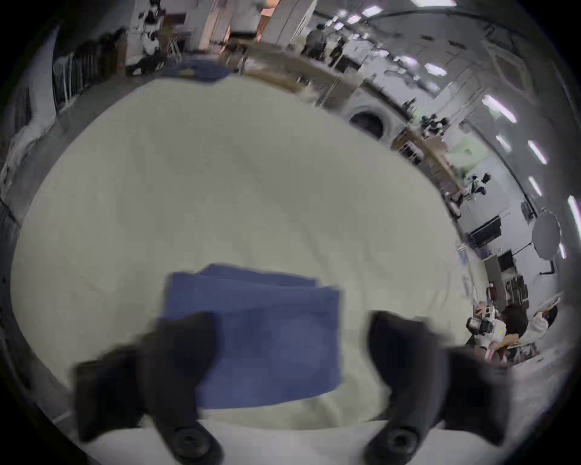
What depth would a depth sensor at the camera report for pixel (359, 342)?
24.2 centimeters
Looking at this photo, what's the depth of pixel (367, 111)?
106.4 centimeters
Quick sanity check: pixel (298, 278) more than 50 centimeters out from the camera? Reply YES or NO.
NO
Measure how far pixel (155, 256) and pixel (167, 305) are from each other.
6.7 centimeters
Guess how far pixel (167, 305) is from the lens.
15.5 centimeters
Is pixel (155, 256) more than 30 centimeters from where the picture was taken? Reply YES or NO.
NO
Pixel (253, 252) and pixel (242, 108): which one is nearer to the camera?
pixel (253, 252)
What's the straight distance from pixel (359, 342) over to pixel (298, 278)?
16.0 centimeters
